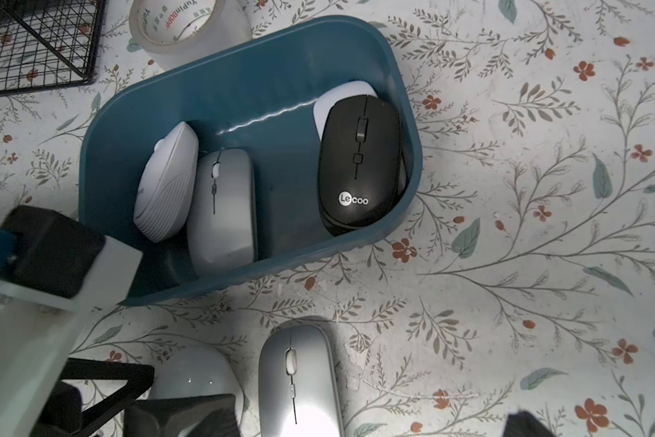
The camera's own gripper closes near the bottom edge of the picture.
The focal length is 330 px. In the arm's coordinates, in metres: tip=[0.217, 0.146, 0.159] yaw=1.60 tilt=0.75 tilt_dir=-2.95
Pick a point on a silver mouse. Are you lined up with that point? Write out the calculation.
Silver mouse: pixel (298, 396)
Going straight down, the gripper lands at: (406, 376)
Offset right in the image ≈ -0.072 m
Offset up in the image ≈ -0.011 m
Image right, in the arm's axes = (cos(yaw), sin(yaw)) = (cos(1.60), sin(1.60)) = (-0.029, 1.000)
Image up, in the arm's axes = (-sin(yaw), cos(yaw)) = (-1.000, -0.029)
Move = offset right · image right + offset up · image up = -0.072 · (-0.029, 1.000) + (-0.011) · (-1.000, -0.029) = (0.013, -0.072) m
Goal = tip + move = (0.217, 0.146) + (0.013, -0.072) = (0.230, 0.074) m
Length of the move = √(0.013² + (-0.072)²) = 0.073 m
Lined up (within 0.02 m)? 0.073 ≥ 0.02, so no
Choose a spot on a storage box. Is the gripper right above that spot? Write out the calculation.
Storage box: pixel (242, 95)
Going straight down, the gripper lands at: (406, 376)
Offset right in the image ≈ -0.135 m
Offset up in the image ≈ 0.211 m
Image right, in the arm's axes = (cos(yaw), sin(yaw)) = (cos(1.60), sin(1.60)) = (-0.029, 1.000)
Image up, in the arm's axes = (-sin(yaw), cos(yaw)) = (-1.000, -0.029)
Move = offset right · image right + offset up · image up = -0.135 · (-0.029, 1.000) + 0.211 · (-1.000, -0.029) = (-0.207, -0.141) m
Goal = tip + move = (0.217, 0.146) + (-0.207, -0.141) = (0.010, 0.005) m
Length of the move = √((-0.207)² + (-0.141)²) = 0.250 m
Lined up (within 0.02 m)? 0.250 ≥ 0.02, so no
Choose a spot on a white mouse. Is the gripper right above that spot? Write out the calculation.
White mouse: pixel (164, 190)
Going straight down, the gripper lands at: (406, 376)
Offset right in the image ≈ -0.178 m
Offset up in the image ≈ 0.123 m
Image right, in the arm's axes = (cos(yaw), sin(yaw)) = (cos(1.60), sin(1.60)) = (-0.029, 1.000)
Image up, in the arm's axes = (-sin(yaw), cos(yaw)) = (-1.000, -0.029)
Move = offset right · image right + offset up · image up = -0.178 · (-0.029, 1.000) + 0.123 · (-1.000, -0.029) = (-0.118, -0.182) m
Goal = tip + move = (0.217, 0.146) + (-0.118, -0.182) = (0.099, -0.036) m
Length of the move = √((-0.118)² + (-0.182)²) = 0.217 m
Lined up (within 0.02 m)? 0.217 ≥ 0.02, so no
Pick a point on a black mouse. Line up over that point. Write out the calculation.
Black mouse: pixel (360, 147)
Going straight down, the gripper lands at: (406, 376)
Offset right in the image ≈ -0.026 m
Offset up in the image ≈ 0.142 m
Image right, in the arm's axes = (cos(yaw), sin(yaw)) = (cos(1.60), sin(1.60)) = (-0.029, 1.000)
Image up, in the arm's axes = (-sin(yaw), cos(yaw)) = (-1.000, -0.029)
Move = offset right · image right + offset up · image up = -0.026 · (-0.029, 1.000) + 0.142 · (-1.000, -0.029) = (-0.141, -0.030) m
Goal = tip + move = (0.217, 0.146) + (-0.141, -0.030) = (0.076, 0.116) m
Length of the move = √((-0.141)² + (-0.030)²) = 0.144 m
Already lined up (within 0.02 m)? 0.144 ≥ 0.02, so no
